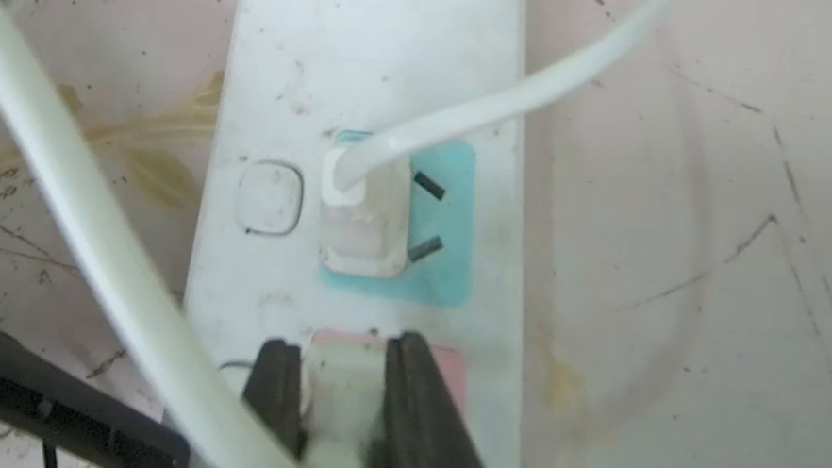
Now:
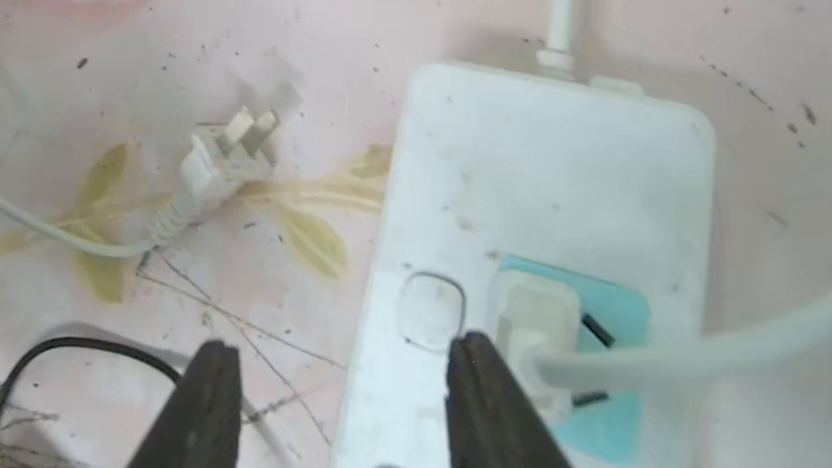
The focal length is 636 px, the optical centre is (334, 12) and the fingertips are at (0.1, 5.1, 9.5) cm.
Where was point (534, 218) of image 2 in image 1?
[365, 92]
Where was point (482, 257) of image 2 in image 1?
[317, 137]
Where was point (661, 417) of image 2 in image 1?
[489, 249]
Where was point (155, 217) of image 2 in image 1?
out of view
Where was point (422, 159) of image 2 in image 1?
[256, 55]
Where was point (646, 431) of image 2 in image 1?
[477, 268]
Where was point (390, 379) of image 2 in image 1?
[230, 273]
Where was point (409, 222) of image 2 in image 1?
[245, 116]
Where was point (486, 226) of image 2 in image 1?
[320, 108]
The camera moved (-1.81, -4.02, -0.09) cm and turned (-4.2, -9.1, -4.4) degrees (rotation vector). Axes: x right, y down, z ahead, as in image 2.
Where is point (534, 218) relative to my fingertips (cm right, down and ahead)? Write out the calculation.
In image 1: (365, 92)
Lens distortion: small
Without the rotation = (365, 92) rotated by (4.2, 9.1, 4.4) degrees = (463, 52)
Disparity in y = 52 − 218 = -166 px
Pixels from centre = 52 − 12 = 40 px
Depth = (focal length × move down − pixels from centre × move ahead) / disparity = (636 × (-4.02) − 40 × (-0.09)) / (-166) = (-2556.72 − (-3.6)) / (-166) = -2553.12 / (-166) = 15.4 cm
Right of the camera ≈ 4.9 cm
Down from the camera ≈ 4.7 cm
Offset = (right, down, depth) − fingertips = (4.9, 4.7, 15.4) − (0.1, 5.1, 9.5) = (4.8, -0.4, 5.9) cm
Between the fingers? no
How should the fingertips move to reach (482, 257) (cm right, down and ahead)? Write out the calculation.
In image 1: (317, 137)
Lens distortion: small
Without the rotation = (317, 137) rotated by (4.2, 9.1, 4.4) degrees = (410, 92)
Disparity in y = 92 − 257 = -165 px
Pixels from centre = 92 − 12 = 80 px
Depth = (focal length × move down − pixels from centre × move ahead) / disparity = (636 × (-4.02) − 80 × (-0.09)) / (-165) = (-2556.72 − (-7.2)) / (-165) = -2549.52 / (-165) = 15.5 cm
Right of the camera ≈ 3.6 cm
Down from the camera ≈ 5.6 cm
Offset = (right, down, depth) − fingertips = (3.6, 5.6, 15.5) − (0.1, 5.1, 9.5) = (3.5, 0.5, 6.0) cm
Between the fingers? no
